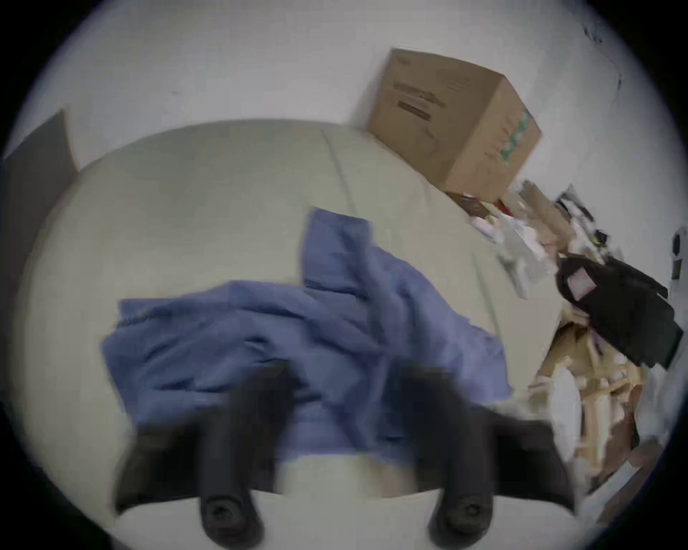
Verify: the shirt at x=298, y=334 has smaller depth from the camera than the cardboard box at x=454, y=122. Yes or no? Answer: Yes.
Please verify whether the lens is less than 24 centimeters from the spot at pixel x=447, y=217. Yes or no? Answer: No.
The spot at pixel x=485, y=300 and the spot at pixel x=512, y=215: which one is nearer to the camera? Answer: The spot at pixel x=485, y=300.
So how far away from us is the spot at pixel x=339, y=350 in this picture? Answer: About 20.8 centimeters.
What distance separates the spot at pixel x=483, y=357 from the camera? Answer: About 25.7 centimeters.
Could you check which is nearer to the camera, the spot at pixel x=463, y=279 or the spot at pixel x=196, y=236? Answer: The spot at pixel x=196, y=236.
